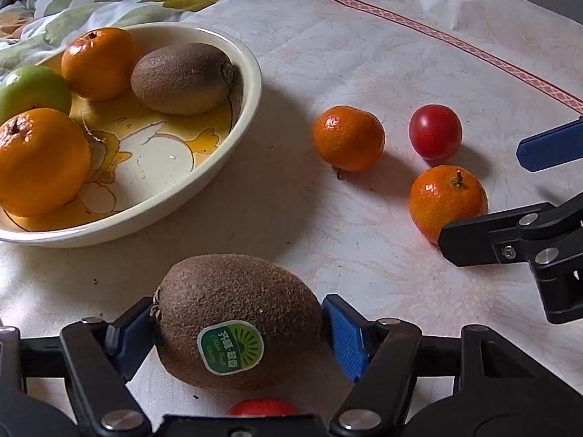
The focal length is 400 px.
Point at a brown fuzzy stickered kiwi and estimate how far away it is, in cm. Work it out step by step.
Pixel: (221, 310)
Edge pixels: (154, 322), (322, 322)
Apparent size = 322 - 154 = 168 px
Real size ~ 5.6 cm
Depth = focal length * real size / apparent size = 400 * 5.6 / 168 = 13.3 cm
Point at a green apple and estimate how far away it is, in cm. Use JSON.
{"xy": [27, 88], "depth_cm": 22.0}
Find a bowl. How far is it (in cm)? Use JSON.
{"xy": [153, 161], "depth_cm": 22.5}
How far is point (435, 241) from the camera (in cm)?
17.0
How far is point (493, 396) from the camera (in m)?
0.060
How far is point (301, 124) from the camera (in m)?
0.239
